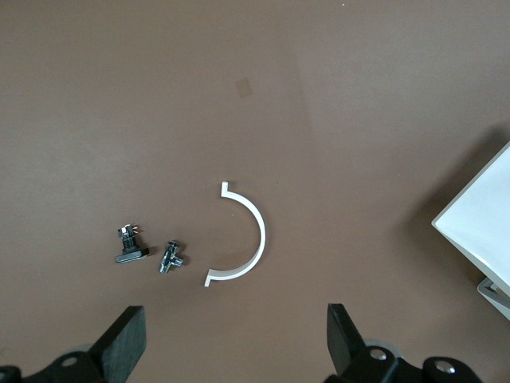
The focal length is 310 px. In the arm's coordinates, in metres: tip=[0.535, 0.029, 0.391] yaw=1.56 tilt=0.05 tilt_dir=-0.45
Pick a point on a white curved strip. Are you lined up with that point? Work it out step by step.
White curved strip: at (262, 234)
Where the gripper would land: (257, 198)
Offset right in the image ≈ 0.009 m
Offset up in the image ≈ -0.063 m
Image right, in the arm's axes = (cos(yaw), sin(yaw)) = (cos(1.56), sin(1.56)) = (0.011, 1.000)
Image up, in the arm's axes = (-sin(yaw), cos(yaw)) = (-1.000, 0.011)
Move = offset right × image right + offset up × image up = 0.009 × (0.011, 1.000) + (-0.063) × (-1.000, 0.011) = (0.063, 0.008) m
Target = tip + move = (0.535, 0.029) + (0.063, 0.008) = (0.598, 0.037) m
Distance to move = √(0.063² + 0.008²) = 0.064 m
Lined up (within 0.02 m)? 0.064 ≥ 0.02, so no
